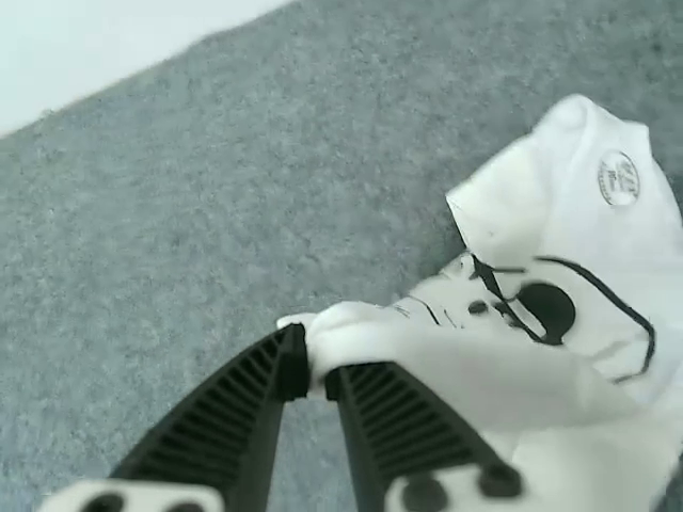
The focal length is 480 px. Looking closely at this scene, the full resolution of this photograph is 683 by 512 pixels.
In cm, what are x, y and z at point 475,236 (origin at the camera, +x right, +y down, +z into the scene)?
(8.0, -1.2, 28.2)

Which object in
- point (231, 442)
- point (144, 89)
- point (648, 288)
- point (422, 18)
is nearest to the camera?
point (231, 442)

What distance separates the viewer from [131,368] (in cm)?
36.4

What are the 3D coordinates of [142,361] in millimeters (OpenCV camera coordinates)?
(-149, 78, 364)

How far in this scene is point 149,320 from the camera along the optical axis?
373mm

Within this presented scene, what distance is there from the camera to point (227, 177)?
0.397 meters

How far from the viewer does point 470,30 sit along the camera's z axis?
377 millimetres

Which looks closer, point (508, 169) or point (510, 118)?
point (508, 169)

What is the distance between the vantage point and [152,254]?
1.290 ft

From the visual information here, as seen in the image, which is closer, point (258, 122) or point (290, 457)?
point (290, 457)

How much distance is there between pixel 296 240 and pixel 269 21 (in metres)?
0.219

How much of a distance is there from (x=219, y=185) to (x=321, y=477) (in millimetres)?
236

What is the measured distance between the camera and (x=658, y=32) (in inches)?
13.11

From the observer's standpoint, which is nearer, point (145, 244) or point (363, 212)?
point (363, 212)

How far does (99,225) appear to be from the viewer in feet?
1.374

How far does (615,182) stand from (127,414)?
0.356 metres

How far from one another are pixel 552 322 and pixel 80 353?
34.4 cm

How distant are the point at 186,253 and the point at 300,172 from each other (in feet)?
0.366

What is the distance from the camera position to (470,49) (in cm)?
37.1

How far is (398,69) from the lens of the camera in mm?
384

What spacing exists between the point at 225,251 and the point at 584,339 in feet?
0.830

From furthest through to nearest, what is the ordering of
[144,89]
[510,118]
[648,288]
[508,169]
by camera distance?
[144,89] > [510,118] > [508,169] > [648,288]

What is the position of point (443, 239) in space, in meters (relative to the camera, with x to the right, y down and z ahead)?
(0.071, -0.012, 0.329)
